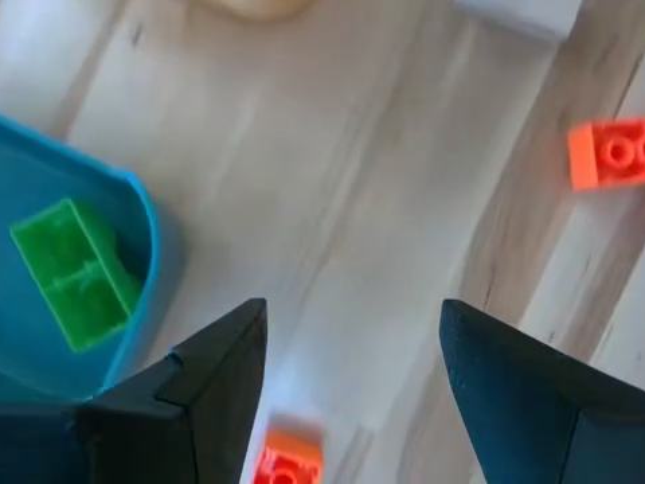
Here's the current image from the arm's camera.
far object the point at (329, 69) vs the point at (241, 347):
point at (329, 69)
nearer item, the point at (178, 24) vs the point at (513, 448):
point at (513, 448)
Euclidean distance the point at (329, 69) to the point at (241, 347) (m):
0.191
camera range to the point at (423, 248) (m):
0.232
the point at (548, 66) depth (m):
0.234
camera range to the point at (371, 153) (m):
0.233
